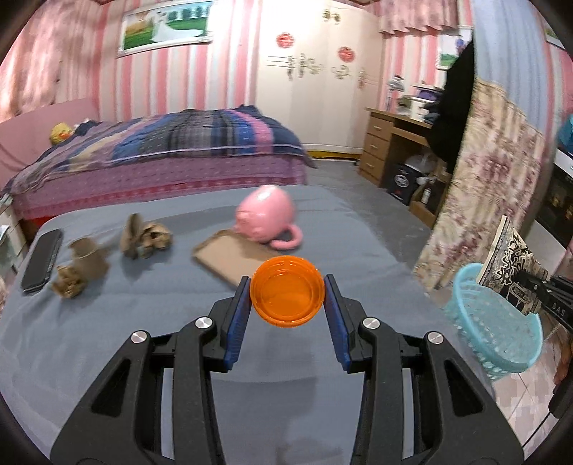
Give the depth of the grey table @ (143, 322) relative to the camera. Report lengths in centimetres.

About 19.7cm.

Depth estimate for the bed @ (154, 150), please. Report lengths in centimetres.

The camera is 87.9cm from the bed @ (154, 150).

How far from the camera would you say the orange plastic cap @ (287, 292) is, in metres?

I'd say 0.119m.

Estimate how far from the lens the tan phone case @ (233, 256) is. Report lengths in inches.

Roughly 12.0in.

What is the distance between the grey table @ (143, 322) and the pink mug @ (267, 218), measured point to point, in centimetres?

Roughly 21.3cm in a straight line.

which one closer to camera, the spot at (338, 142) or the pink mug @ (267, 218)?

The pink mug @ (267, 218), it seems.

